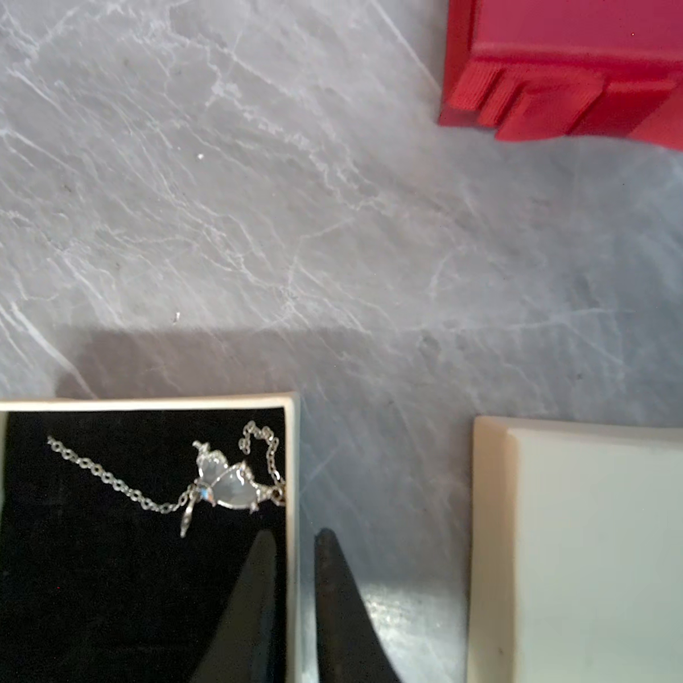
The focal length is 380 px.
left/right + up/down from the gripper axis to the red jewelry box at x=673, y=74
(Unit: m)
0.089 to the right and 0.099 up
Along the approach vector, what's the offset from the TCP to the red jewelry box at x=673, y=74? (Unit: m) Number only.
0.045
